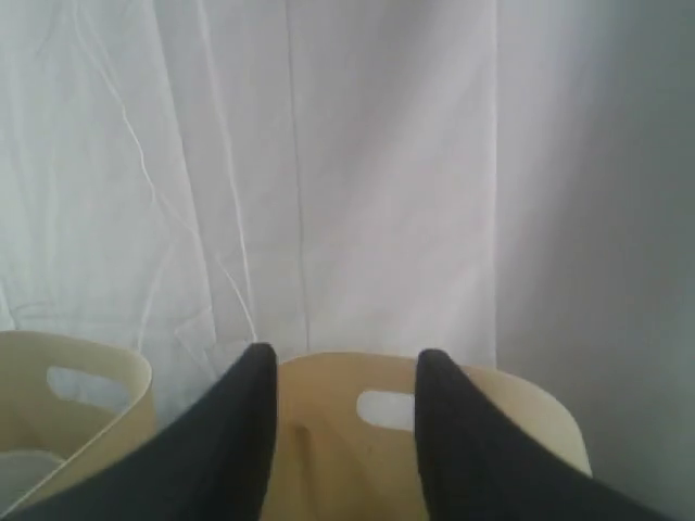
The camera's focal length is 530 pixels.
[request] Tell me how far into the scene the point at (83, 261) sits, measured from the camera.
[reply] 550 millimetres.
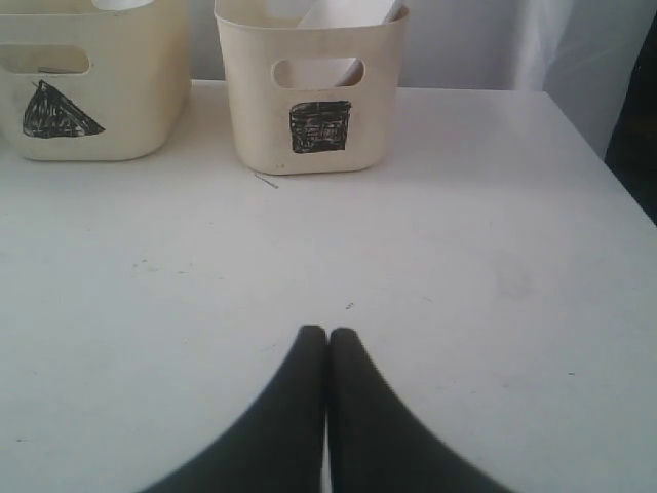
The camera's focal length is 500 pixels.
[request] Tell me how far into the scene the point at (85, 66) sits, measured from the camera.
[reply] 478 millimetres.
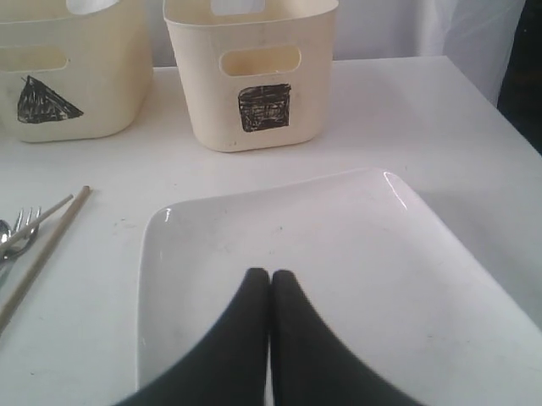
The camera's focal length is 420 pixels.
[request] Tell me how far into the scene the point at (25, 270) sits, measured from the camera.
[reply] 361 millimetres.
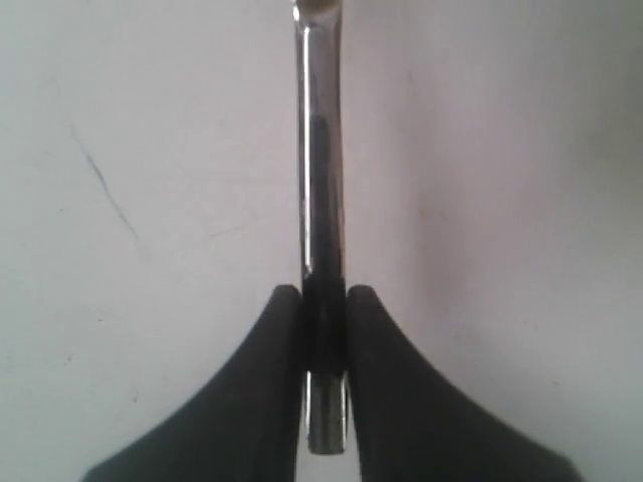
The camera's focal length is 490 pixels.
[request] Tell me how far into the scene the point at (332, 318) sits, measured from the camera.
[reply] 113 millimetres.
